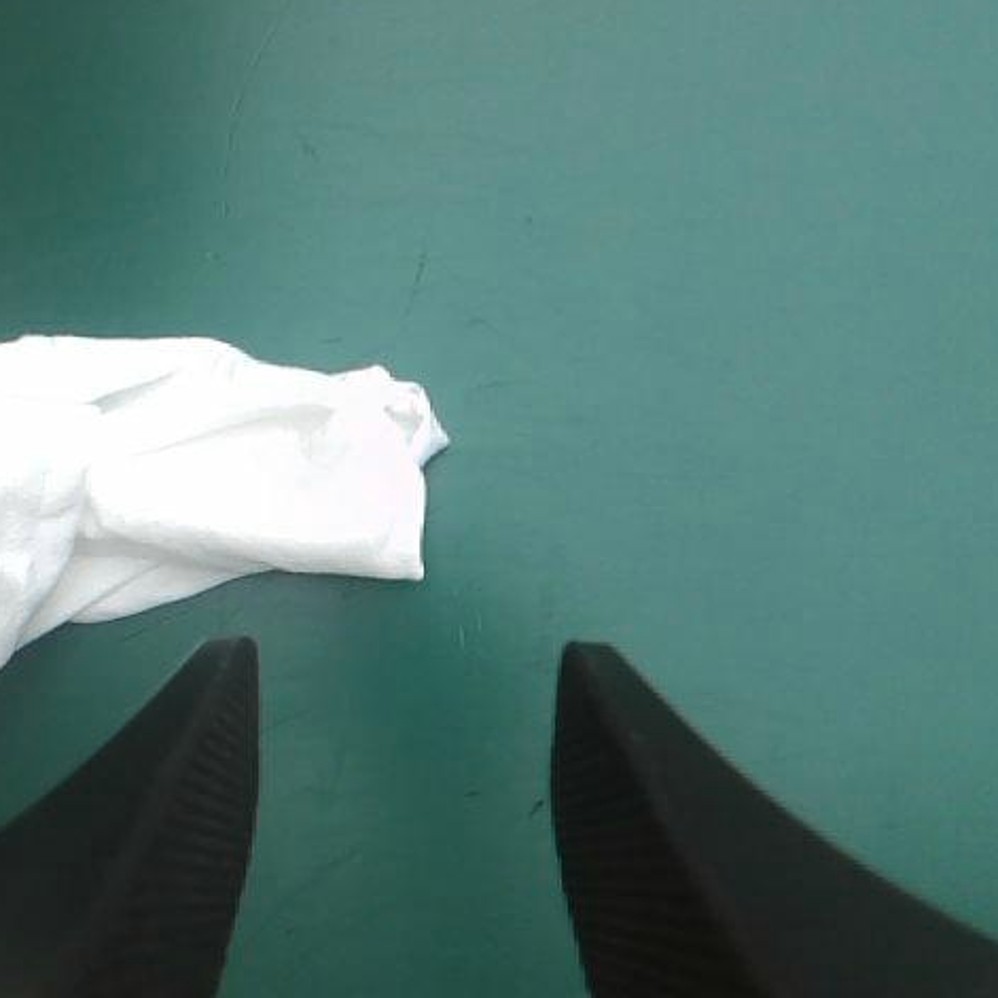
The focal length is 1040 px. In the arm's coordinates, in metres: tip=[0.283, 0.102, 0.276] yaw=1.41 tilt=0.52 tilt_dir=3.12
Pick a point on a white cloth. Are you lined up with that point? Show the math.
White cloth: pixel (92, 522)
Spot straight below the gripper: (446, 645)
Offset right in the image ≈ -0.106 m
Offset up in the image ≈ 0.035 m
Image right, in the arm's axes = (cos(yaw), sin(yaw)) = (cos(1.41), sin(1.41)) = (0.160, 0.987)
Image up, in the arm's axes = (-sin(yaw), cos(yaw)) = (-0.987, 0.160)
Move = offset right × image right + offset up × image up = -0.106 × (0.160, 0.987) + 0.035 × (-0.987, 0.160) = (-0.052, -0.099) m
Goal = tip + move = (0.283, 0.102) + (-0.052, -0.099) = (0.231, 0.003) m
Length of the move = √((-0.052)² + (-0.099)²) = 0.112 m
Lined up (within 0.02 m)? 0.112 ≥ 0.02, so no
